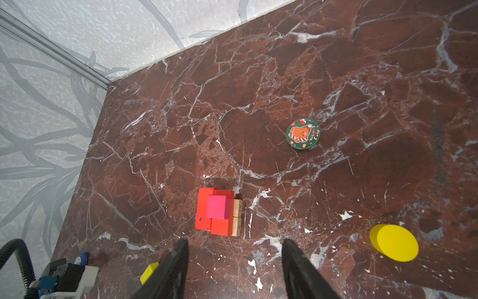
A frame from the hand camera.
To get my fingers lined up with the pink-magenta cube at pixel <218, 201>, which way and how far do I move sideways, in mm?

I'd say 19 mm left.

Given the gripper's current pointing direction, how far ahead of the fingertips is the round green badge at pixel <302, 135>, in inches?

The round green badge at pixel <302, 135>: 6.9 in.

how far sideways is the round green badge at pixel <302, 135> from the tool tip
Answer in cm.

I'd say 10.9 cm right.

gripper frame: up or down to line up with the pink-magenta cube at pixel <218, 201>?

It's down.

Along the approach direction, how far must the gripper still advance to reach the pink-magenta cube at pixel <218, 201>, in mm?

Something like 125 mm.

